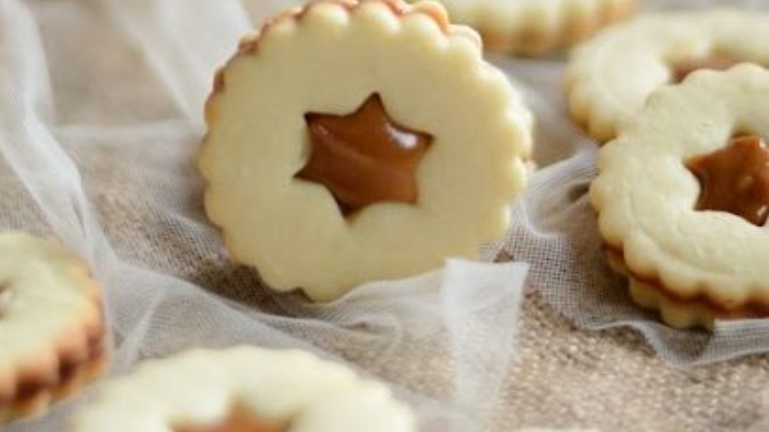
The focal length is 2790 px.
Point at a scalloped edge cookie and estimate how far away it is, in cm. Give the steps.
Position in the image: (338, 83)
Edge pixels: (206, 182), (523, 106)
Span in pixels = sqrt((523 - 206)**2 + (182 - 106)**2) = 326 px
Actual span ~ 4.8 cm
Distance from the camera = focal length * actual span / span in pixels = 2790 * 4.8 / 326 = 41.1 cm
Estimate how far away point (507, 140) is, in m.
0.411
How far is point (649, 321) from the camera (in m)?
0.421
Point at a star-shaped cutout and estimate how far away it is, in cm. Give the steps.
Position in the image: (364, 157)
Edge pixels: (311, 146), (417, 166)
Span in pixels = sqrt((417 - 311)**2 + (166 - 146)**2) = 108 px
Actual span ~ 1.6 cm
Distance from the camera = focal length * actual span / span in pixels = 2790 * 1.6 / 108 = 41.3 cm
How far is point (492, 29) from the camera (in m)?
0.488
